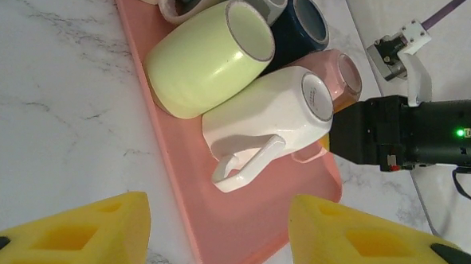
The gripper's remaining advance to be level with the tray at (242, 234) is 0.141 m.
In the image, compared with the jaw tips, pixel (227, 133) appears higher.
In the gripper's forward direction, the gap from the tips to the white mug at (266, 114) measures 0.160 m.
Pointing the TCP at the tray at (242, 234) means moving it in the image down.
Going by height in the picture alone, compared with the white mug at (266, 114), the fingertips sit lower.
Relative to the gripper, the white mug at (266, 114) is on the right.
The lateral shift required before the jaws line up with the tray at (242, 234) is 0.022 m right.
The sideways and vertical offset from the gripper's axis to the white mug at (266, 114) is 0.038 m right and 0.059 m down.
